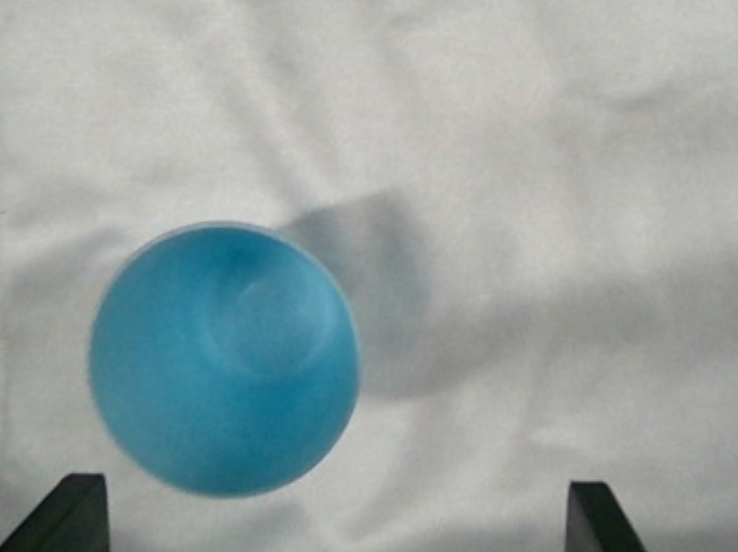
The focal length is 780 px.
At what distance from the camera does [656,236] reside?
0.950ft

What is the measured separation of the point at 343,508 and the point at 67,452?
0.11m

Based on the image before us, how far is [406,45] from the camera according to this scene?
0.28 meters

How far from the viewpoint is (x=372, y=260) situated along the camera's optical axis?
29.3cm

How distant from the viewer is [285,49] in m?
0.28

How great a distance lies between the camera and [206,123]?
0.948ft

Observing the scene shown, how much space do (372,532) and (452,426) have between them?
0.165 feet

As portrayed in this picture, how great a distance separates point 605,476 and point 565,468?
16mm

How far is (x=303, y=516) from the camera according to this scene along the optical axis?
300mm

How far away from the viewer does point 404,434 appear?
29.8 cm

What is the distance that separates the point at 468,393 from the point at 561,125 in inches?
4.17

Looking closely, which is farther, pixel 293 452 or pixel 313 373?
pixel 313 373

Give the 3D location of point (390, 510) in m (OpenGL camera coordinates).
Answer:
(0.008, -0.088, -0.299)

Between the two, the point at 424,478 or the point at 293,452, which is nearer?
the point at 293,452

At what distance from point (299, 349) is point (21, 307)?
10.8 cm

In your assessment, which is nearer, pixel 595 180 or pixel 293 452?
pixel 293 452

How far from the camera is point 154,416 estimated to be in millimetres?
239

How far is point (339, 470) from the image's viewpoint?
0.30 metres

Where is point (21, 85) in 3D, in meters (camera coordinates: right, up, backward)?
(-0.130, 0.071, -0.290)

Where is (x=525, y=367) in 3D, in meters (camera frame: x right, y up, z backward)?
(0.059, -0.034, -0.295)

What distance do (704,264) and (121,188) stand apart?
220 mm
